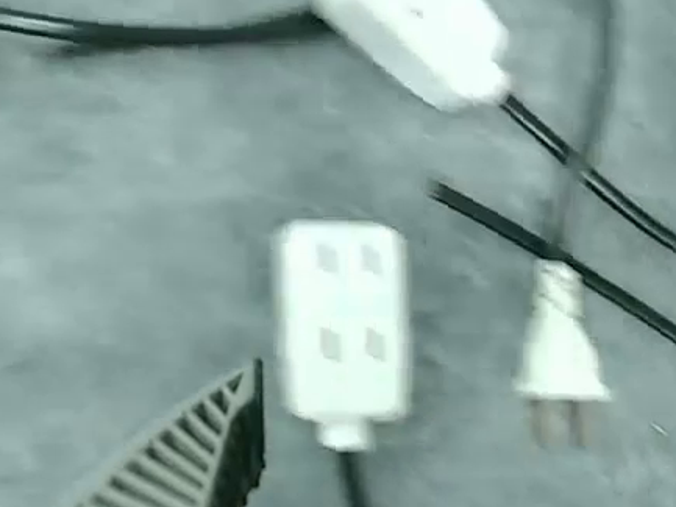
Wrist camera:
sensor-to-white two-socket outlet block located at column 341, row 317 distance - 7.1 inches
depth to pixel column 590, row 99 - 9.4 inches
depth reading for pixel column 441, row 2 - 8.1 inches
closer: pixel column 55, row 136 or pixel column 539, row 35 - Pixel column 55, row 136
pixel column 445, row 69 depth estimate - 8.0 inches
